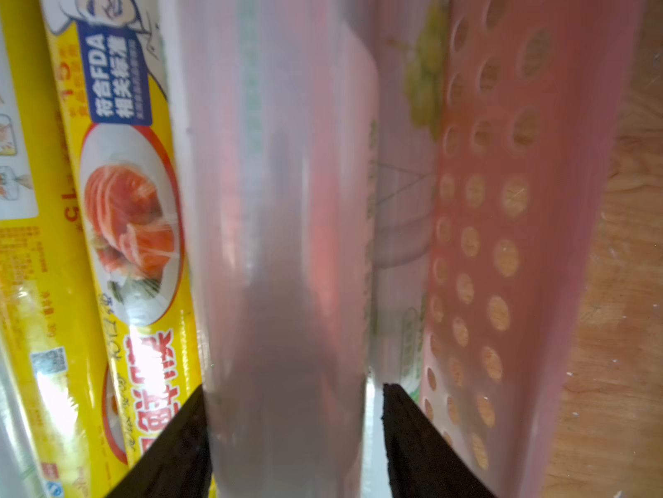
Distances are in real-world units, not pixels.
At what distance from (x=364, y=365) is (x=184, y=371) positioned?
0.263ft

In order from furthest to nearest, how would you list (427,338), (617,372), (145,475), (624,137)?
1. (617,372)
2. (624,137)
3. (427,338)
4. (145,475)

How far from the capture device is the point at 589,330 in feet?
0.56

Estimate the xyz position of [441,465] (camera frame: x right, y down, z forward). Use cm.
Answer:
(2.4, 4.5, 6.5)

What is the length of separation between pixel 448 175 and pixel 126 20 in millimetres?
112

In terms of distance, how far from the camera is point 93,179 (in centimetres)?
8.8

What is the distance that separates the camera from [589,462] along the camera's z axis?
194mm

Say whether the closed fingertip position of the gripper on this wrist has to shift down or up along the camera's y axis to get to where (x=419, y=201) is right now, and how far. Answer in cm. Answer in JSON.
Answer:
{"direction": "up", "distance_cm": 6.4}

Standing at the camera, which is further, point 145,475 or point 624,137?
point 624,137

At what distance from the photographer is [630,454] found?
0.637ft

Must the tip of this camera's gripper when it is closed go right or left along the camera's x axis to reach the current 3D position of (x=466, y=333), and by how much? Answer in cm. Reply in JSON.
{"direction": "right", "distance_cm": 5.1}

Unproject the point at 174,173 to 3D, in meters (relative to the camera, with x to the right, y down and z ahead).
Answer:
(-0.058, -0.026, 0.098)

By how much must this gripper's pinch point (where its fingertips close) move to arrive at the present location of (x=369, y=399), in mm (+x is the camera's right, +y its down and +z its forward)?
(22, 3, 12)

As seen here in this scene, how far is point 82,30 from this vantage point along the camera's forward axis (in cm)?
7.8

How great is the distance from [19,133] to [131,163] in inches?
1.67

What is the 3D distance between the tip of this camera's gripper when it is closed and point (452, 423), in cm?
5.2

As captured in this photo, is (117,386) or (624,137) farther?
(624,137)

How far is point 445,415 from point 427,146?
8.9cm

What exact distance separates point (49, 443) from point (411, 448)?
0.15m

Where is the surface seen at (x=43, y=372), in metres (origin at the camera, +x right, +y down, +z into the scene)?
(-0.119, 0.048, 0.105)

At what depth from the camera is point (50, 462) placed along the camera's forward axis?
0.11m

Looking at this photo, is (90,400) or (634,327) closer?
(90,400)

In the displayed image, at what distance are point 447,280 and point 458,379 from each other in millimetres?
31

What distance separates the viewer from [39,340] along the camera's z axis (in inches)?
4.04

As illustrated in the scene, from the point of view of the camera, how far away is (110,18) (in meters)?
0.08

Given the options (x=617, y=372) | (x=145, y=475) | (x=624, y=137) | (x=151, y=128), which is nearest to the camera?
(x=145, y=475)

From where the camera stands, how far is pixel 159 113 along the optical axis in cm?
9.1
